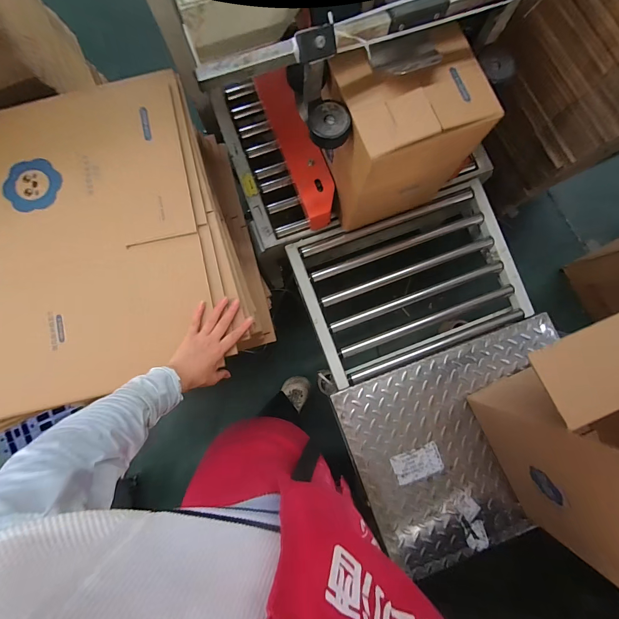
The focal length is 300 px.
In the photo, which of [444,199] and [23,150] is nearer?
[23,150]

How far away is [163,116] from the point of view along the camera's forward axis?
2.036 ft

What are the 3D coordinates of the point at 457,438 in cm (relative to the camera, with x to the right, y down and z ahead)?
(39.6, 34.7, 81.7)

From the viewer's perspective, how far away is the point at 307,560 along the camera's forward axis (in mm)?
210

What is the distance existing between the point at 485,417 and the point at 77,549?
84.8 cm

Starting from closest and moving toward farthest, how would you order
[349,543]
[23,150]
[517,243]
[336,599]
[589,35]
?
[336,599] < [349,543] < [23,150] < [589,35] < [517,243]

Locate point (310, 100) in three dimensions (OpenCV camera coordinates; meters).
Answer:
(0.001, -0.386, 0.564)

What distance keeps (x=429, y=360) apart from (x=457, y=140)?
1.737 feet

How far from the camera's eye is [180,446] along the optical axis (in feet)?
4.32

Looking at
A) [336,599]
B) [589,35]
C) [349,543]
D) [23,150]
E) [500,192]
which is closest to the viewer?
[336,599]

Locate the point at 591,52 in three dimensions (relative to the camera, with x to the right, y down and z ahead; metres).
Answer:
(0.631, -0.576, 0.682)

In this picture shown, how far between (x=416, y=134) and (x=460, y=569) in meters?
1.71

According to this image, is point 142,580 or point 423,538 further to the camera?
point 423,538

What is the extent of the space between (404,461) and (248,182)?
880 mm

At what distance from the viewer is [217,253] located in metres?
0.60

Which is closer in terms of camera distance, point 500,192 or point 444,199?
point 444,199

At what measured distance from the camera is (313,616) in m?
0.18

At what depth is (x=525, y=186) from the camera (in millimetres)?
1030

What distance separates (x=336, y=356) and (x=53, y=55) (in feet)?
3.64

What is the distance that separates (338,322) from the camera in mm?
855

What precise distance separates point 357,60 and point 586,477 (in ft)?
2.70

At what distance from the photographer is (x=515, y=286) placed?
86.6 centimetres

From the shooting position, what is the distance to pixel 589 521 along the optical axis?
21.82 inches
